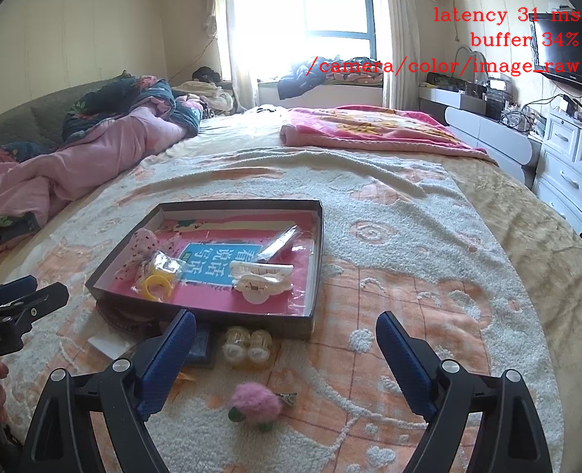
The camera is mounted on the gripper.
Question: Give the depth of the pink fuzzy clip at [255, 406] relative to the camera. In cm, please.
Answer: 15.1 centimeters

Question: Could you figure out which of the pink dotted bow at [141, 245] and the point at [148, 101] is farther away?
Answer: the point at [148, 101]

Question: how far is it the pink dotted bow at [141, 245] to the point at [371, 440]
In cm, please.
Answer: 37.3 centimeters

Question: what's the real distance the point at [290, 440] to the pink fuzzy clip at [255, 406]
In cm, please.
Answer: 4.3 centimeters

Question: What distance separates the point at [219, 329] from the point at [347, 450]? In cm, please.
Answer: 16.5 centimeters

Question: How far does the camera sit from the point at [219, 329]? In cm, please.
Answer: 23.0 centimeters

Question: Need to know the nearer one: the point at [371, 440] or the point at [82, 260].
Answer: the point at [371, 440]

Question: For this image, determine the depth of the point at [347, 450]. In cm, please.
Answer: 13.6 centimeters

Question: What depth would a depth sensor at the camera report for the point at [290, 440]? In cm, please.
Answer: 14.7 centimeters

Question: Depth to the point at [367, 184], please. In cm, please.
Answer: 51.0 centimeters

